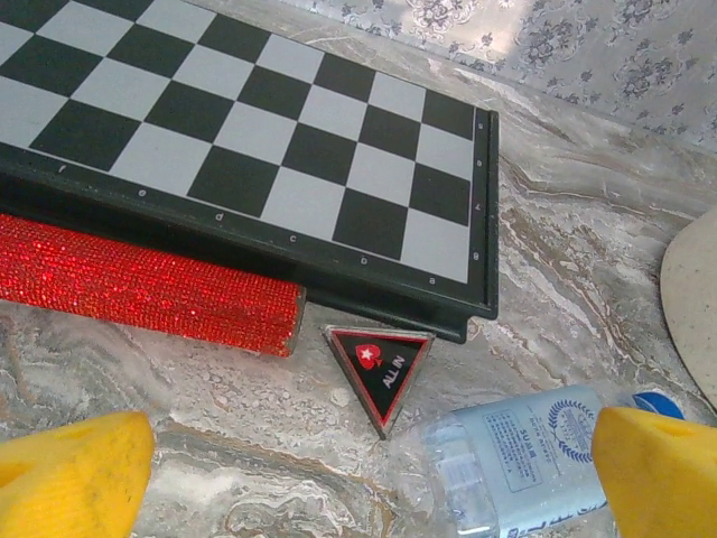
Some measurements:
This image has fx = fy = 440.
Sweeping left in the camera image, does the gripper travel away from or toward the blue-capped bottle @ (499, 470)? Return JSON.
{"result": "away from"}
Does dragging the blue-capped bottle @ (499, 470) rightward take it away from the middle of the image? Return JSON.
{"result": "yes"}
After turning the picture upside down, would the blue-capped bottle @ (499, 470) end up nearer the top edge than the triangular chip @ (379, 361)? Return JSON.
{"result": "yes"}
